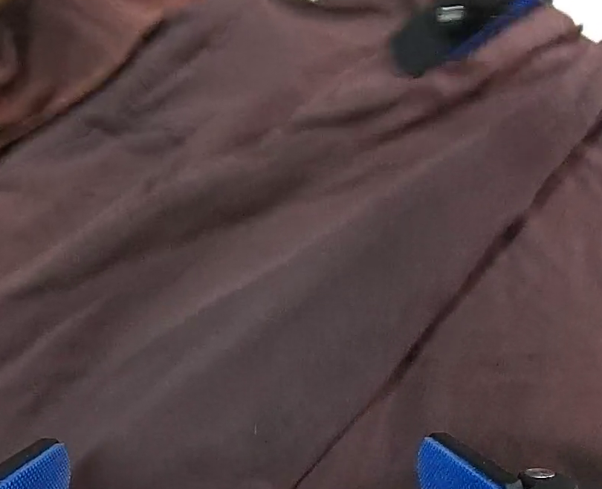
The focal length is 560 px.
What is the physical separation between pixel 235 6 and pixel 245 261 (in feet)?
0.464

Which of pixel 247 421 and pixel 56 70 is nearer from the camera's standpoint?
pixel 247 421

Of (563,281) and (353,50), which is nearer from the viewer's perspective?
(563,281)

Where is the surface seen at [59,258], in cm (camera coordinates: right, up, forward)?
(-8.3, -0.3, 18.1)

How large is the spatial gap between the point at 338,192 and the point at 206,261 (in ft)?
0.165

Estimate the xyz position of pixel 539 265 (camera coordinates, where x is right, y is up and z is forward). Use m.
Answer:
(0.081, -0.005, 0.178)

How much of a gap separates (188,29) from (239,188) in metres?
0.092

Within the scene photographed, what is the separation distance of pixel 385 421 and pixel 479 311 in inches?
1.85

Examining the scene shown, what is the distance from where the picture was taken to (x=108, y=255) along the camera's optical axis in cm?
18.2

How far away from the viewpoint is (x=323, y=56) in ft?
0.781

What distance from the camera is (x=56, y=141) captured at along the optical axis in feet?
0.704

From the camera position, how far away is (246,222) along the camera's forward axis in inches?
7.39

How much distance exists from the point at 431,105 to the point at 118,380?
0.507 feet

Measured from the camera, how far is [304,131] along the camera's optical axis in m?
0.212

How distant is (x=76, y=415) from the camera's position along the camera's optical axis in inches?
5.90

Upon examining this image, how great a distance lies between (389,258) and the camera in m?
0.176

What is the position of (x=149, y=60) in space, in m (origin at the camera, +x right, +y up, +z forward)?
(-0.063, 0.081, 0.227)

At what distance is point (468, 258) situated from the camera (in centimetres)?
17.9

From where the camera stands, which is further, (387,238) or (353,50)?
(353,50)

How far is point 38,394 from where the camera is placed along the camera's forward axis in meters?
0.154
